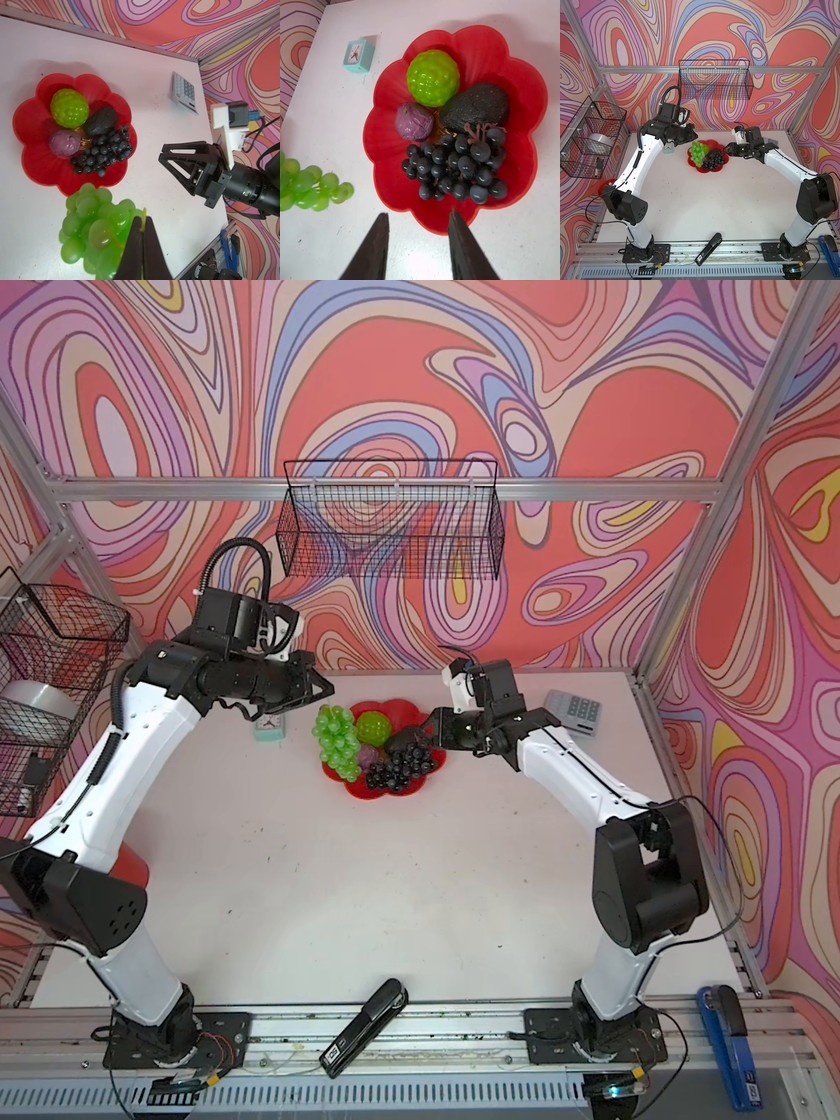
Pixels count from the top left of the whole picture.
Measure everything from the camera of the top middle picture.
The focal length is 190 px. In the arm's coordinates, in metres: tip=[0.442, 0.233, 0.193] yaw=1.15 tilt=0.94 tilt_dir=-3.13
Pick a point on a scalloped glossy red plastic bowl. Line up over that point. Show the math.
Scalloped glossy red plastic bowl: at (525, 82)
Going straight down, the gripper lands at: (482, 206)
Error right in the picture ≈ 0.059 m
Error up in the picture ≈ 0.123 m
Picture right, in the arm's axes = (cos(yaw), sin(yaw)) = (cos(1.15), sin(1.15)) = (0.408, 0.913)
Picture up, in the arm's axes = (-sin(yaw), cos(yaw)) = (-0.913, 0.408)
Move = error right × picture right + error up × picture up = 0.059 × (0.408, 0.913) + 0.123 × (-0.913, 0.408) = (-0.088, 0.104) m
Goal = tip + move = (0.442, 0.233) + (-0.088, 0.104) = (0.354, 0.337) m
Length of the move = √((-0.088)² + 0.104²) = 0.136 m
Lined up before moving (within 0.02 m)? 0.136 ≥ 0.02, so no
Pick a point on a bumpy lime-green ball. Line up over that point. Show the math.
Bumpy lime-green ball: at (433, 78)
Going straight down, the gripper lands at: (482, 206)
Error right in the picture ≈ -0.046 m
Error up in the picture ≈ 0.145 m
Picture right, in the arm's axes = (cos(yaw), sin(yaw)) = (cos(1.15), sin(1.15)) = (0.408, 0.913)
Picture up, in the arm's axes = (-sin(yaw), cos(yaw)) = (-0.913, 0.408)
Move = error right × picture right + error up × picture up = -0.046 × (0.408, 0.913) + 0.145 × (-0.913, 0.408) = (-0.151, 0.017) m
Goal = tip + move = (0.442, 0.233) + (-0.151, 0.017) = (0.291, 0.250) m
Length of the move = √((-0.151)² + 0.017²) = 0.152 m
Lined up before moving (within 0.02 m)? 0.152 ≥ 0.02, so no
